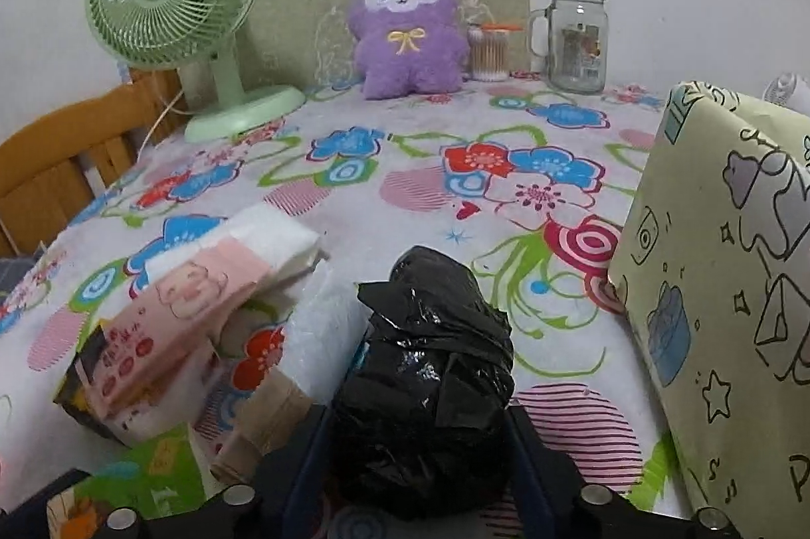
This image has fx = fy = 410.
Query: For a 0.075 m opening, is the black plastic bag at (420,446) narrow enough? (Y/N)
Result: Y.
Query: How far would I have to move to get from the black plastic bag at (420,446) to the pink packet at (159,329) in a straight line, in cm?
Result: Approximately 10.6 cm.
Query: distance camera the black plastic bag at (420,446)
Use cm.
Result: Approximately 10.1 cm.
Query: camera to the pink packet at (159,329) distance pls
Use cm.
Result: Approximately 13.2 cm.
